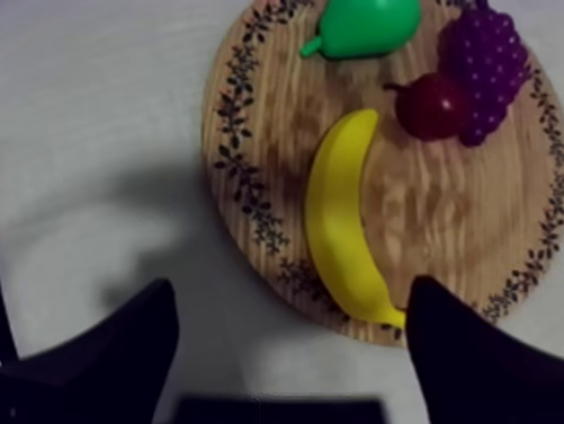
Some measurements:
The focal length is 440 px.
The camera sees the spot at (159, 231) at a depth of 0.27 metres.
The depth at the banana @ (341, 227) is 0.25 metres.
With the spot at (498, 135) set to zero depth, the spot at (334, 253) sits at -0.06 metres.
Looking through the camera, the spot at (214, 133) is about 0.27 metres away.
